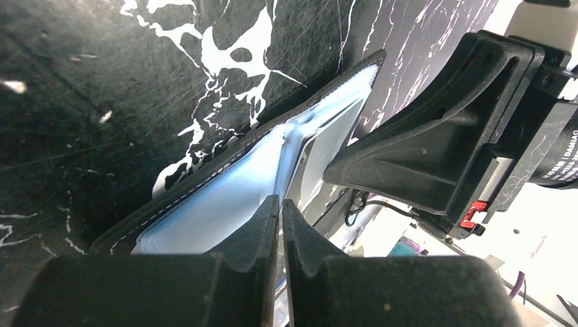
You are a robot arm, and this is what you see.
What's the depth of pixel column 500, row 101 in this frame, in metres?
0.147
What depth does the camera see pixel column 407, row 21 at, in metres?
0.187
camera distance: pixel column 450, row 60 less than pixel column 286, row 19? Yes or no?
No.
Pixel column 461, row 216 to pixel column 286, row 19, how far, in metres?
0.151
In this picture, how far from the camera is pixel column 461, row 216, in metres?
0.173
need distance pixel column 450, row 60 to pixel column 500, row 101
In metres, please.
0.044
